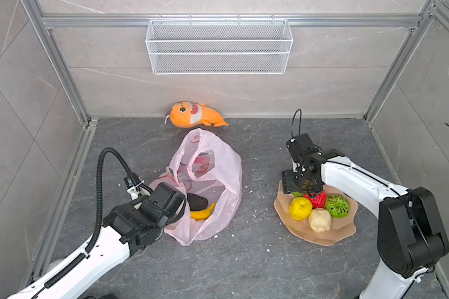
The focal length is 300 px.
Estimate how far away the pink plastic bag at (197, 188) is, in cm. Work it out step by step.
Actual size ≈ 30.6 cm
Opposite edges: (178, 240), (216, 135)
Apparent size = √((216 - 178)² + (240 - 135)²) = 112 px
Depth = focal length × actual size / apparent size = 300 × 30.6 / 112 = 82.0 cm
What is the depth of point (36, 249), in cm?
93.7
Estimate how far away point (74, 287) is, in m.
0.450
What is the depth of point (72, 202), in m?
0.990
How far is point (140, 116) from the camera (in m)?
1.257
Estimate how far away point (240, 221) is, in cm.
94.3
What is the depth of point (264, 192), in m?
1.012
